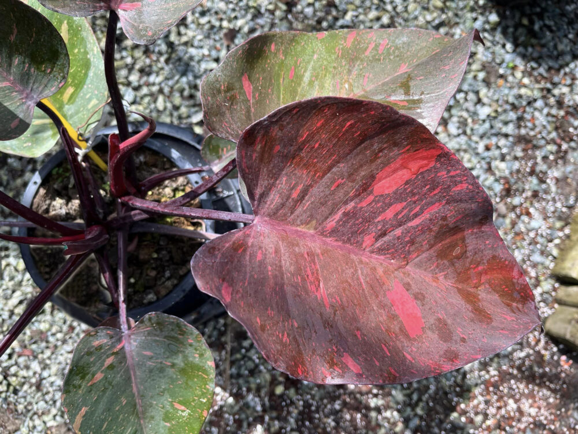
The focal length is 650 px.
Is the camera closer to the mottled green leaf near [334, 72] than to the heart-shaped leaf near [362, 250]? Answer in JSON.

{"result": false}

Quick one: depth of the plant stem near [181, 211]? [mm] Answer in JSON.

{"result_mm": 505}

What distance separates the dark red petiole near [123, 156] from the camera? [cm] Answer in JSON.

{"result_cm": 52.2}

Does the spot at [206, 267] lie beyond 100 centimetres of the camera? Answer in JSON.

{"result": false}

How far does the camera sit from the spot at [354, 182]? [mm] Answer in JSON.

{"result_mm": 427}

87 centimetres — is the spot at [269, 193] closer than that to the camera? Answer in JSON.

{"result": true}

